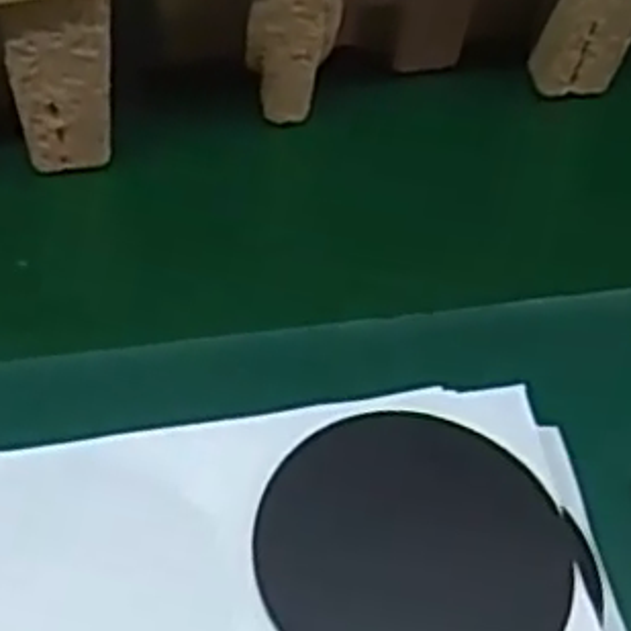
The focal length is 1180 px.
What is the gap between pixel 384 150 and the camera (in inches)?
23.27

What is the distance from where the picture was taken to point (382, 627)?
1.141 feet

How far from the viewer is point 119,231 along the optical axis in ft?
1.850

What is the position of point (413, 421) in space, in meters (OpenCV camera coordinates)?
(0.032, 0.035, 0.387)

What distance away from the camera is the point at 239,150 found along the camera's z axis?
57.7 centimetres

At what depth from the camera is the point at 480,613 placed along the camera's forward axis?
0.353m

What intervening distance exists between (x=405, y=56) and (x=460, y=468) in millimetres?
235

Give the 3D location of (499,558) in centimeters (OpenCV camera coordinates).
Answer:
(5.6, 7.5, 36.5)

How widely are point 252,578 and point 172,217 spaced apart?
26.3 cm

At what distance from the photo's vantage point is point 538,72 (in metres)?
0.545

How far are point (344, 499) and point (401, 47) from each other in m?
0.251

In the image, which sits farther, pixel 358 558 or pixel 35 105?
pixel 35 105

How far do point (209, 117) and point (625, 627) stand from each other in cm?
30.7

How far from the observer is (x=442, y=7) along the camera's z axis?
0.532m

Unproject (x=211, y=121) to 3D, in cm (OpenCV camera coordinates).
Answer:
(-5.0, -9.3, 57.0)

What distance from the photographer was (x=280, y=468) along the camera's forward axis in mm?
369

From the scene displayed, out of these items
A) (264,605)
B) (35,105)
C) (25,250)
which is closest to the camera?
(264,605)

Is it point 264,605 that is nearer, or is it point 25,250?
point 264,605

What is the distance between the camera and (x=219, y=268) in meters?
0.583

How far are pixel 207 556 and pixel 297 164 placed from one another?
27.6 centimetres

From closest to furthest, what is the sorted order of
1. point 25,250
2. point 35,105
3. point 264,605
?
point 264,605
point 35,105
point 25,250

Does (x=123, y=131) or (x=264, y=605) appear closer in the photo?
(x=264, y=605)

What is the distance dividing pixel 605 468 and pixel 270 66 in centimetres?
21.4
